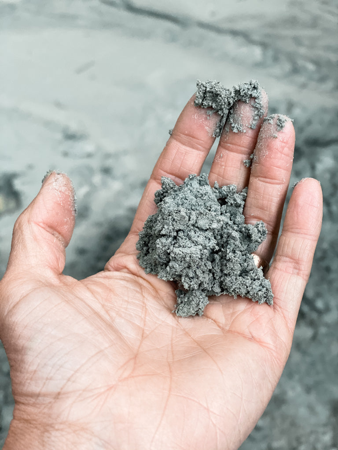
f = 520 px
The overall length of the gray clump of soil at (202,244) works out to 6.3 centimetres.
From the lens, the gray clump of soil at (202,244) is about 20.4 centimetres away.
